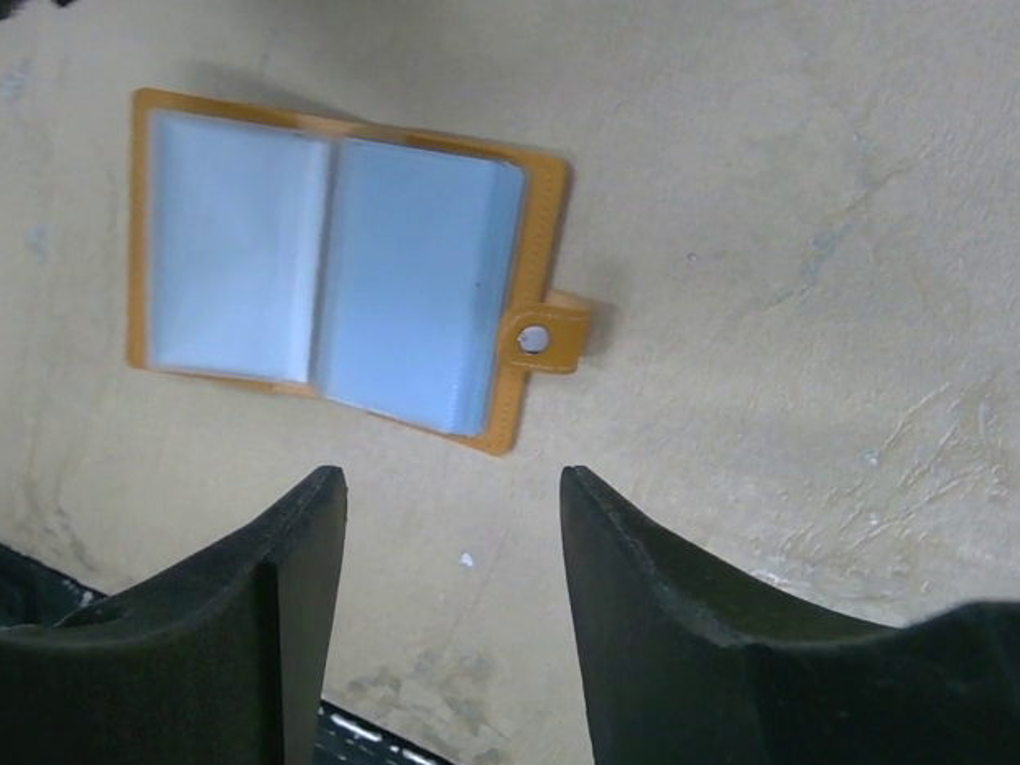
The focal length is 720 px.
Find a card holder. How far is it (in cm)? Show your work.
Pixel: (341, 242)
Edges: (326, 399), (376, 126)
Span in pixels = sqrt((376 - 326)^2 + (399 - 126)^2) = 278 px
Physical span ≈ 10.0 cm
Distance from the camera = focal length * physical span / span in pixels = 720 * 10.0 / 278 = 25.9 cm
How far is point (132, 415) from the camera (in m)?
0.338
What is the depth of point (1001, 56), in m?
0.177
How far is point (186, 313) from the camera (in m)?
0.261
